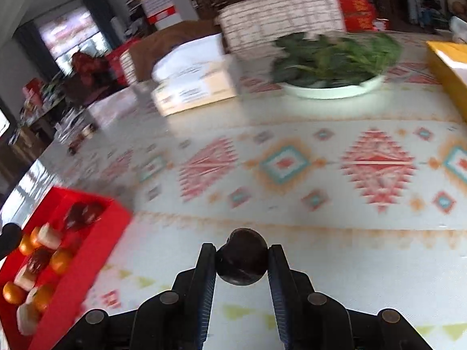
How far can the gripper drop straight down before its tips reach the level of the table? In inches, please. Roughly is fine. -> 2 inches
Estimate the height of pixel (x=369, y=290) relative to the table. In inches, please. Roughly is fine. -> 0 inches
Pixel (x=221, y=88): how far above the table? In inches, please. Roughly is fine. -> 1 inch
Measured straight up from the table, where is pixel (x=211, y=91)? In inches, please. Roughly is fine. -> 1 inch
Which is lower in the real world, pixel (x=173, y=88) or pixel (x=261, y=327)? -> pixel (x=261, y=327)
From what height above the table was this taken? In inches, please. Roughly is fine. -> 6 inches
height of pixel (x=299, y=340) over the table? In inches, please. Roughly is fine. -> 3 inches
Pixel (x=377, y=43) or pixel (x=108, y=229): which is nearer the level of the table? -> pixel (x=108, y=229)
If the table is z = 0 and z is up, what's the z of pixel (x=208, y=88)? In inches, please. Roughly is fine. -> 1 inch
